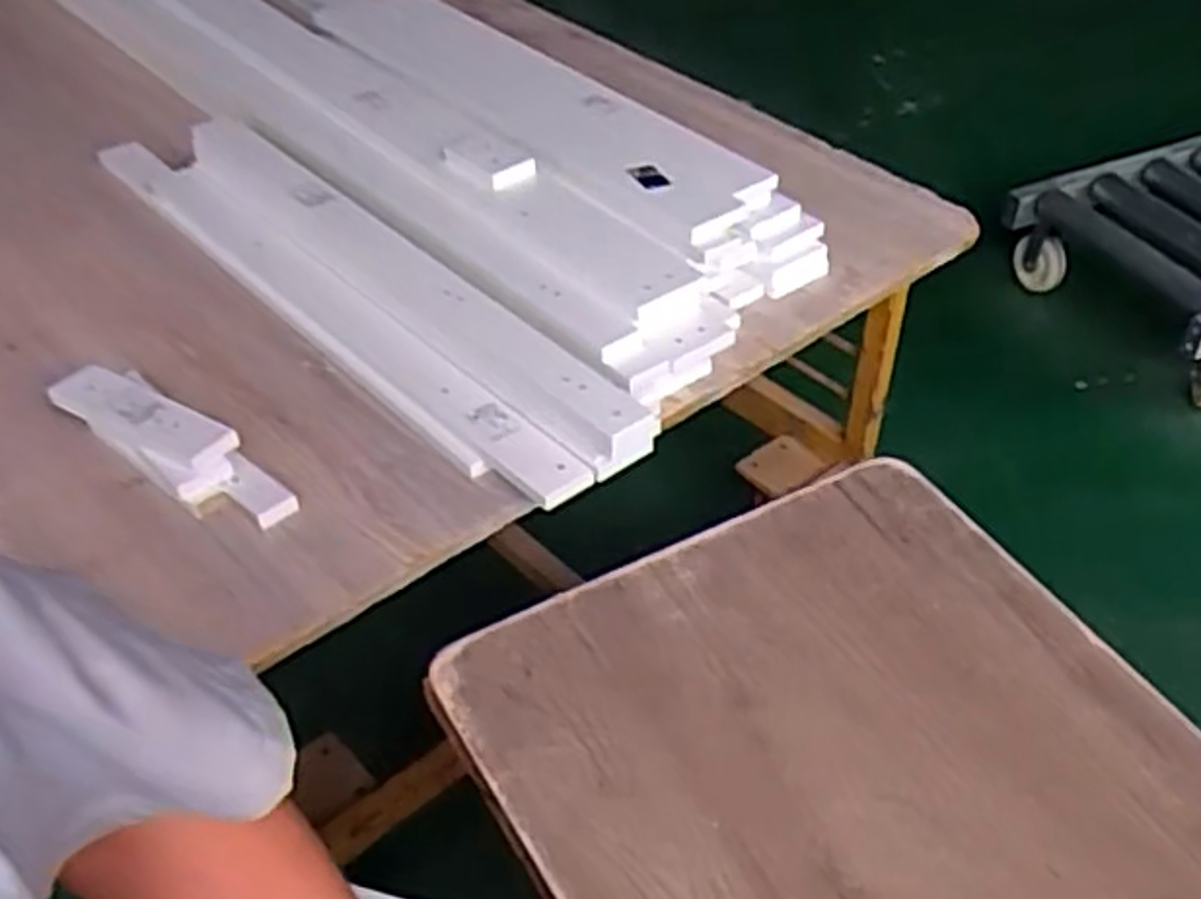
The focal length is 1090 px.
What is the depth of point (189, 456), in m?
1.015
